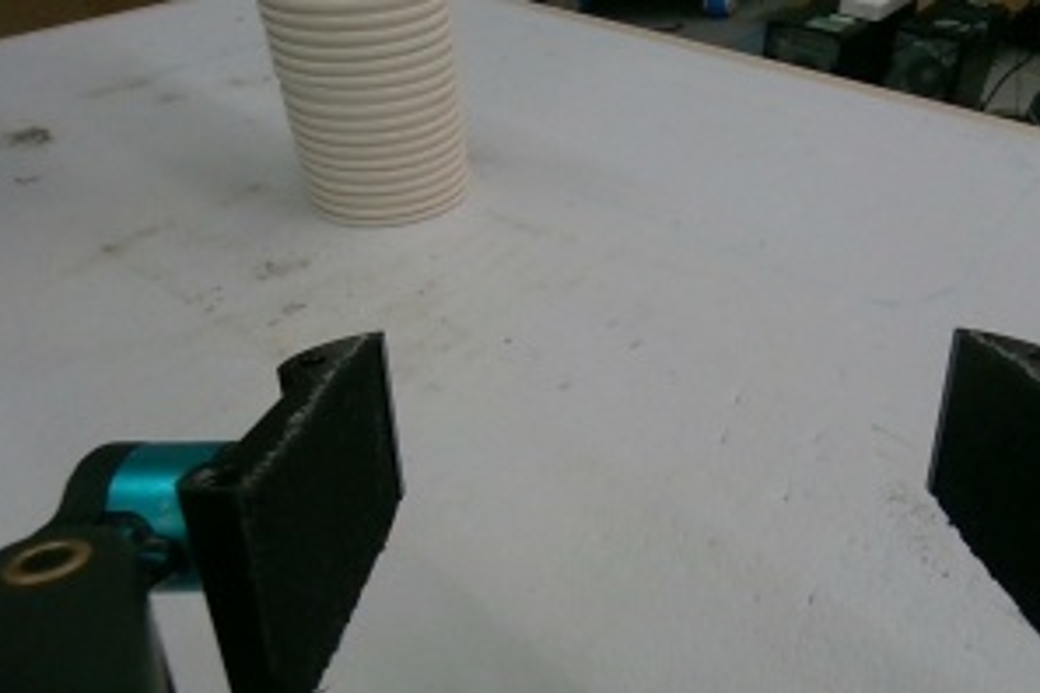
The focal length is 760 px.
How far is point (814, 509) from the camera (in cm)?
21.1
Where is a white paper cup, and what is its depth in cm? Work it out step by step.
Location: (362, 50)
Endpoints: (287, 118), (457, 94)
Size in the image = √((457 − 287)² + (118 − 94)²) = 172 px
Real size ≈ 6.9 cm
Distance from the camera = focal length × real size / size in the image = 760 × 6.9 / 172 = 30.5 cm
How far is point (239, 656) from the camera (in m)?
0.07
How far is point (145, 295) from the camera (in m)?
0.29
